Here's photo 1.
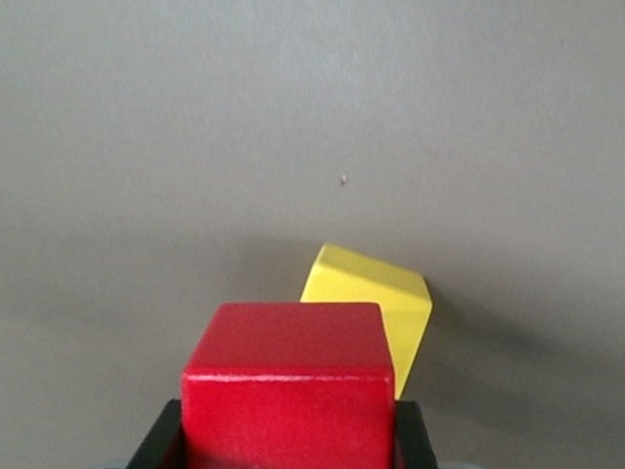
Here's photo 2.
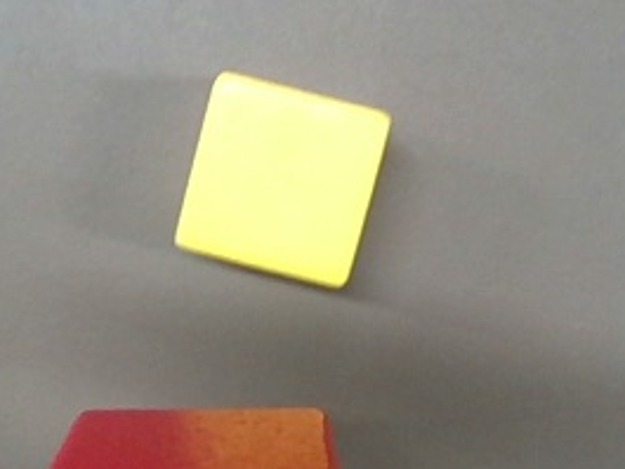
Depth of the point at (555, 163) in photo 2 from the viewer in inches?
roughly 12.0 inches
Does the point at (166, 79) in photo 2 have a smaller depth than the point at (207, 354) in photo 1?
no
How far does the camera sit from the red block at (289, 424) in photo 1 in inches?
roughly 5.4 inches
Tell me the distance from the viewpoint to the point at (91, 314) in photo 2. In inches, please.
roughly 11.9 inches
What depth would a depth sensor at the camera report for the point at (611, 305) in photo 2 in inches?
roughly 12.3 inches
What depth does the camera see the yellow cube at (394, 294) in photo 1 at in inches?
roughly 9.3 inches
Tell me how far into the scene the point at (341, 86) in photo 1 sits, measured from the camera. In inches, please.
roughly 10.5 inches
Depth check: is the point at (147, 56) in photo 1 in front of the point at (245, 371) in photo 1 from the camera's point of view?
no
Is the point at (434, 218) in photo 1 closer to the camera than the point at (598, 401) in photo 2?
yes
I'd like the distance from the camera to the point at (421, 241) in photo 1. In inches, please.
roughly 10.8 inches
